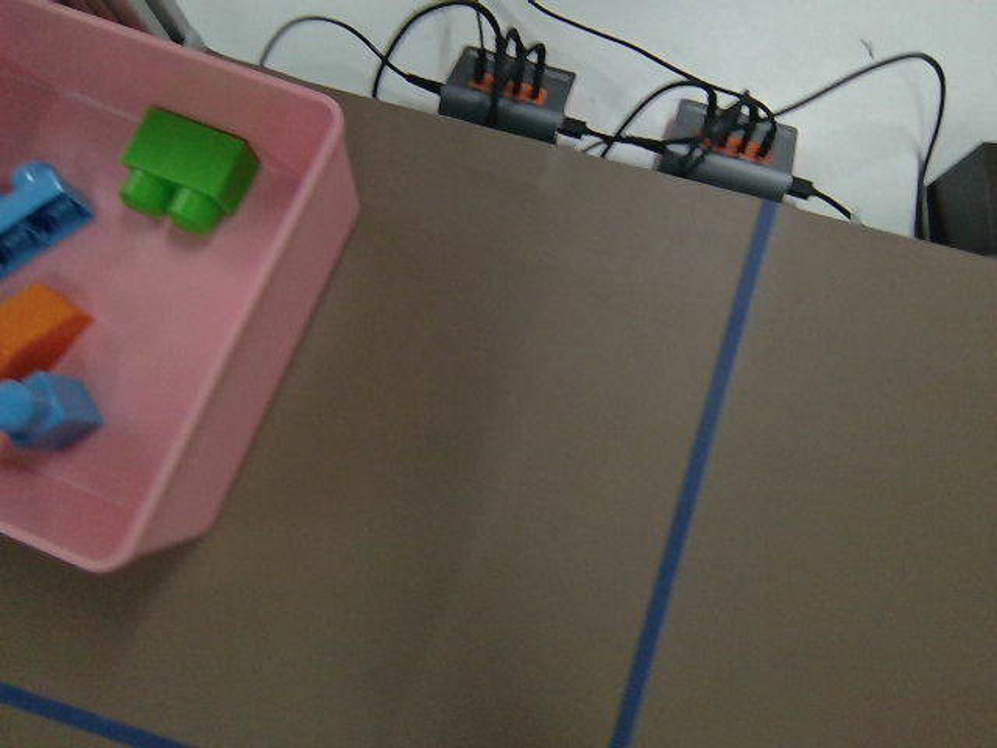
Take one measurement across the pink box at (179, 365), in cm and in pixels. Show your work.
Actual size ≈ 24.5 cm
Opposite edges: (179, 47), (179, 541)
Apparent size = 541 - 47 = 494 px
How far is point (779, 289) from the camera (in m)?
0.43
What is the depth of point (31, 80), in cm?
45.5
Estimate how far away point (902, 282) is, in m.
0.43
